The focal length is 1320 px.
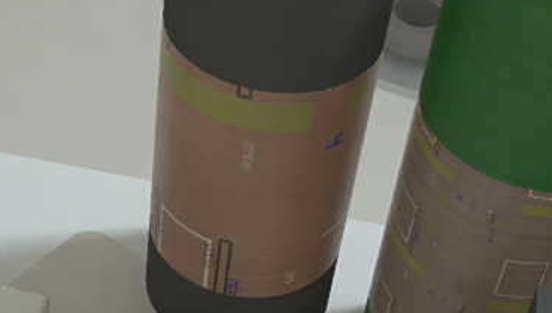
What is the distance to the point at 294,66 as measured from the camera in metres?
0.484

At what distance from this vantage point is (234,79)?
49.1 centimetres

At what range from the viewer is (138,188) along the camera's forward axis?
0.671m

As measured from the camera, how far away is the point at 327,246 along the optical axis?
570 millimetres
